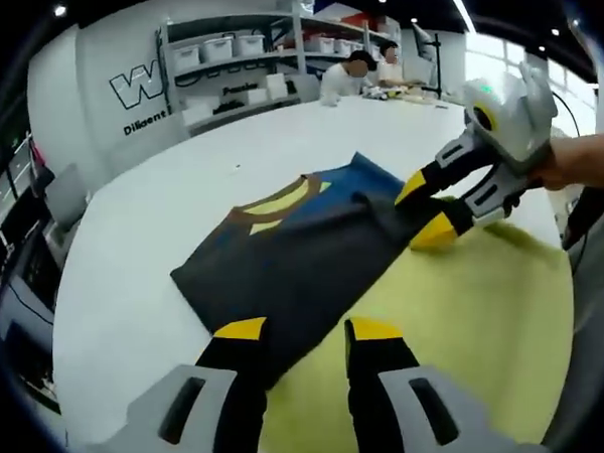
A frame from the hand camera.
Please report the distance between the lens and the spot at pixel (x=235, y=190). 33.0 centimetres
Judge whether the spot at pixel (x=426, y=175) lies more than 40 centimetres away from the camera. No
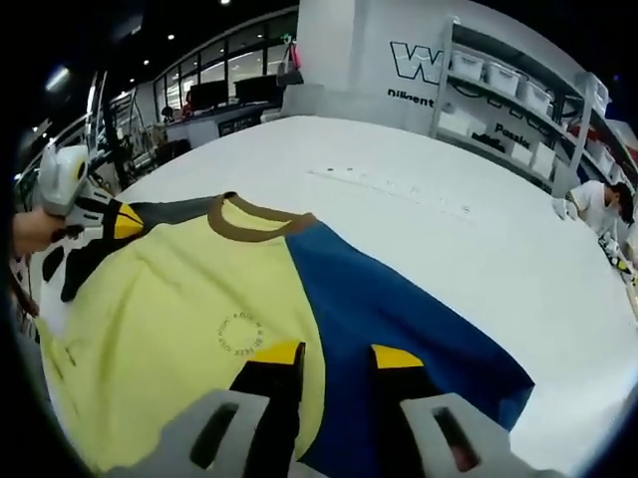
Please report the distance between the lens and the spot at pixel (x=294, y=297). 15.4 centimetres
Judge whether the spot at pixel (x=385, y=152) lies more than 100 centimetres away from the camera. No
